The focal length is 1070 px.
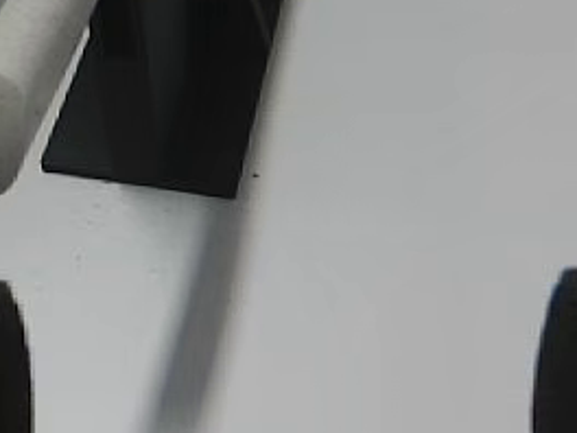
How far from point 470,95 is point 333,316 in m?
0.124

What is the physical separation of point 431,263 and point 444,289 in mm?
12

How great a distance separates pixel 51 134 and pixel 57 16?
0.167 metres

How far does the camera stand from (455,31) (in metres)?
0.480

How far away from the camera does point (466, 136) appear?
447mm

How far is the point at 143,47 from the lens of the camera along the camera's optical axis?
36.3 centimetres

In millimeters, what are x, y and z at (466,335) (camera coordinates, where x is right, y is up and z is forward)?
(65, -43, 397)

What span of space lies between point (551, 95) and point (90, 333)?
0.219m

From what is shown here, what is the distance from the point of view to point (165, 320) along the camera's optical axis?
0.397 meters

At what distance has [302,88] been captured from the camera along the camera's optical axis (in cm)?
45.9

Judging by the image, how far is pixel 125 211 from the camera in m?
0.423

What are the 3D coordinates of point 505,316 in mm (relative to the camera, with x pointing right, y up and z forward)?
(81, -37, 402)

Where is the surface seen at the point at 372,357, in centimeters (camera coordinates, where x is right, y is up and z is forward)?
(3.0, -5.1, 39.1)

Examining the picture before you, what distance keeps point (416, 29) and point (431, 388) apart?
17.3cm

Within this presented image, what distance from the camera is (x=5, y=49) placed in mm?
267

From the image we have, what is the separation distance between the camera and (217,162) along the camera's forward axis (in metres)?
0.433

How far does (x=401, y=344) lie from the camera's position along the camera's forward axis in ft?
1.293
